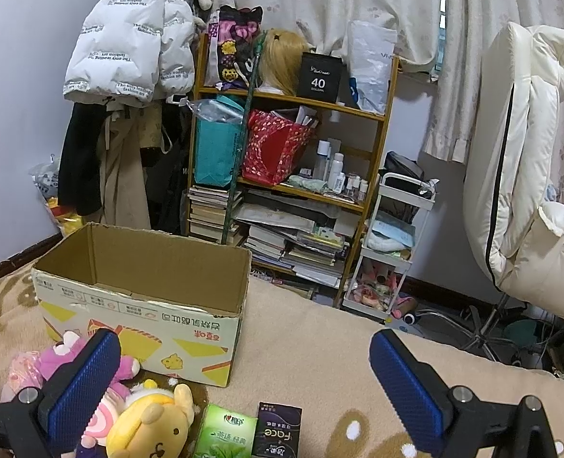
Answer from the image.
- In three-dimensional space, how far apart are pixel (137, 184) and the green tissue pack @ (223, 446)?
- ~105.8 cm
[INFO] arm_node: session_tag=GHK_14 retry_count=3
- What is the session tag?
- GHK_14
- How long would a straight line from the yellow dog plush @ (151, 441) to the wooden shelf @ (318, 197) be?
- ~93.6 cm
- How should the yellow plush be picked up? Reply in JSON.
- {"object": "yellow plush", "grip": "gentle pinch around the soft body", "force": "low", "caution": "avoid snagging the neighbouring toys"}
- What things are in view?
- There are plush toys, a cardboard box, a green pack and a dark pack on a tan blanket, with a shelf, a white cart, hanging clothes and a cream chair behind.
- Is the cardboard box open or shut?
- Open at the top
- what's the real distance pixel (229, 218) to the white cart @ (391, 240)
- ~57.3 cm
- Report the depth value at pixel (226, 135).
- ~97.0 cm
